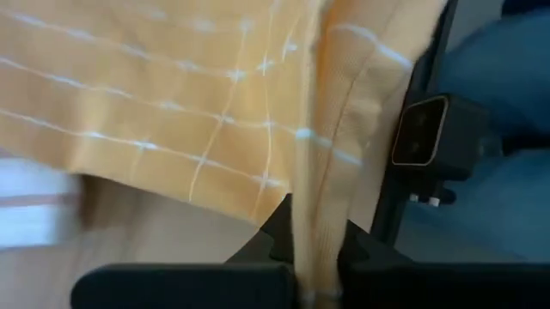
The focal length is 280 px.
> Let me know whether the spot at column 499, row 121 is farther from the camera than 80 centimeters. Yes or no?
no
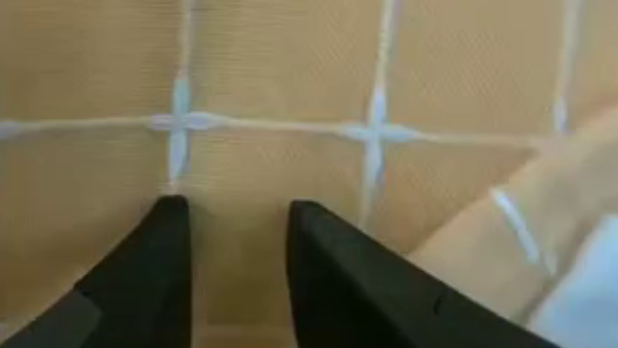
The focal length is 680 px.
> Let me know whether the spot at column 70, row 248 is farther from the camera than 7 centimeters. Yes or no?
yes
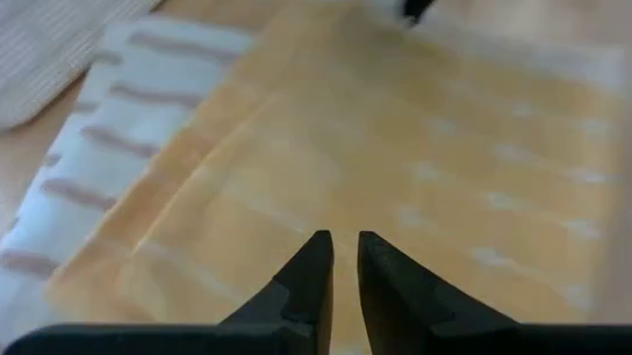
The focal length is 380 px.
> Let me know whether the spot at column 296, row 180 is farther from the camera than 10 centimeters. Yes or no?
yes
